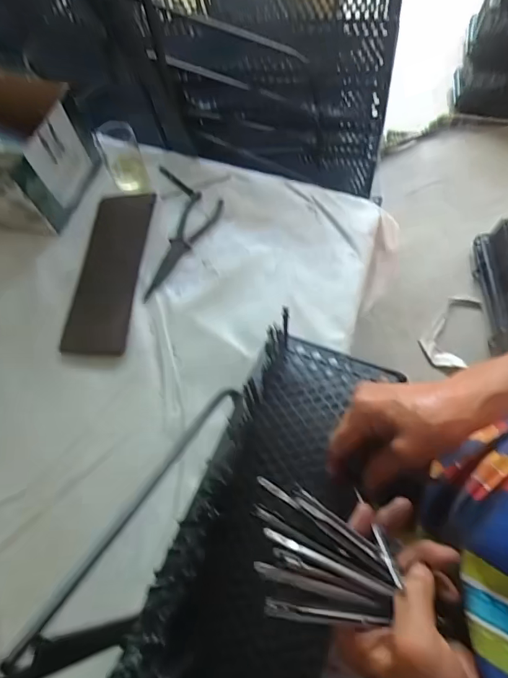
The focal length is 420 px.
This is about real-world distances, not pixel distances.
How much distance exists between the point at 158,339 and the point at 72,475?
0.600ft

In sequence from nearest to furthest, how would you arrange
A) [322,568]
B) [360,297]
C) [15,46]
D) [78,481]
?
[322,568] → [78,481] → [360,297] → [15,46]

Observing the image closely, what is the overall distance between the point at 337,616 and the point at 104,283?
1.506ft

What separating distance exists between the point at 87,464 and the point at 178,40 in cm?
51.1

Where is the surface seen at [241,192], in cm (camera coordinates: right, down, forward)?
(-1.9, -22.0, 63.2)

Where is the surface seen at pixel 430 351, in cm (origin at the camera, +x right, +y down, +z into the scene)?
(46.1, 3.3, 109.6)

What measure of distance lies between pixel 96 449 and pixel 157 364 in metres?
0.117

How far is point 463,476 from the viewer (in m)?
0.409

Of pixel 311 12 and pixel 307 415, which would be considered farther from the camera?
pixel 311 12

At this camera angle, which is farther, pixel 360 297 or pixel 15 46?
pixel 15 46

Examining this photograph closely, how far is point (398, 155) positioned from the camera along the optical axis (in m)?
1.432

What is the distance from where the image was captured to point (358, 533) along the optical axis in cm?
29.0

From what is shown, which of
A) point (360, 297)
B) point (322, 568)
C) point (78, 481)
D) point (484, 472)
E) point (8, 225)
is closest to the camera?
point (322, 568)

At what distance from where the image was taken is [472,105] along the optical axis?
144.0 cm

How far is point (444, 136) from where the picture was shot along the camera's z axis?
1.439 meters

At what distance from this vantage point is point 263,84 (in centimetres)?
57.5

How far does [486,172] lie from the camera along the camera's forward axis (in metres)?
1.456

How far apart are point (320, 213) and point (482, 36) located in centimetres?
119.2

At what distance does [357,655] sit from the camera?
0.855 ft

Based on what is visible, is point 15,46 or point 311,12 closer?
point 311,12

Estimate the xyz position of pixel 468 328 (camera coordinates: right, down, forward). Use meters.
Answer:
(0.565, -0.029, 1.110)

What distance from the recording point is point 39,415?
1.615 feet

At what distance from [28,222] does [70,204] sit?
0.205 ft
